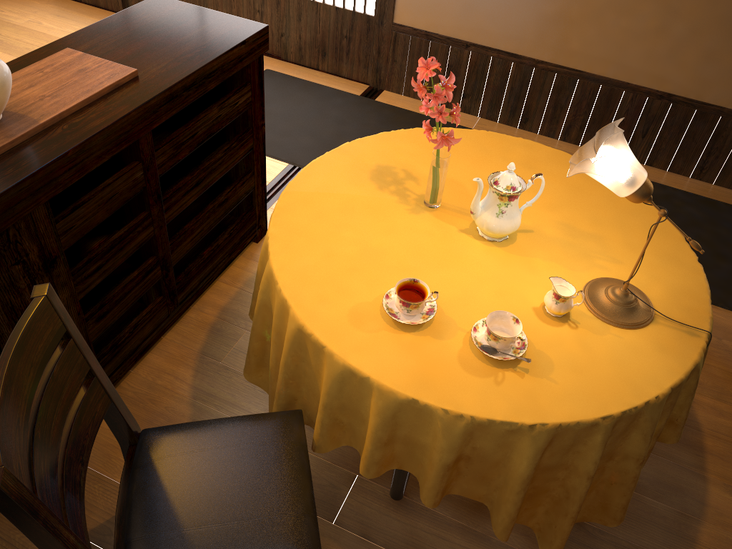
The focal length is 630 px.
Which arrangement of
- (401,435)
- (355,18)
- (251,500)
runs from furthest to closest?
(355,18), (401,435), (251,500)

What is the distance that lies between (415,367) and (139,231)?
1033 millimetres

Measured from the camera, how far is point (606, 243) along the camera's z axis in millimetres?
1950

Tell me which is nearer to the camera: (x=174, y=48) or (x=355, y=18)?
(x=174, y=48)

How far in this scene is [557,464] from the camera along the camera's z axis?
5.11 feet

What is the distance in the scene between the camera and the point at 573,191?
2.15 m

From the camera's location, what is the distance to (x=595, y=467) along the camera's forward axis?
1535 millimetres

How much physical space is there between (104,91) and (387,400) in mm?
1181

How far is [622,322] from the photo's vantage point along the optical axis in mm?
1683

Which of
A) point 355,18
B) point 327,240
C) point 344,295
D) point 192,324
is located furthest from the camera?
point 355,18

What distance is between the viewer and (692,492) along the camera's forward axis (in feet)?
6.93

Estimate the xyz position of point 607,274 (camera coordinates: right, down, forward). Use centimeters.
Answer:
(70, 5, 184)

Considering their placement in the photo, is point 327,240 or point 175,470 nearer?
point 175,470

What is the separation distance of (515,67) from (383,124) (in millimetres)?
819

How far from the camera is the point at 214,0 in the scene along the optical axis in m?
4.27

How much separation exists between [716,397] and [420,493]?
1467 millimetres

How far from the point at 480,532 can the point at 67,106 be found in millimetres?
1721

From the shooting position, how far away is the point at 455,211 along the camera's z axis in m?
2.01

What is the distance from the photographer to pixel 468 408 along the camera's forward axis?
1.45 meters

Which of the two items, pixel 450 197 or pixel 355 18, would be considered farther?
pixel 355 18

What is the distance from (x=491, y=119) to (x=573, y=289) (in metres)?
2.42

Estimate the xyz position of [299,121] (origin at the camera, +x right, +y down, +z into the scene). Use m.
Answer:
(-0.38, -0.78, 3.68)

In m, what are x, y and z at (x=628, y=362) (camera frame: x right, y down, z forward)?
(0.66, 0.27, 1.60)
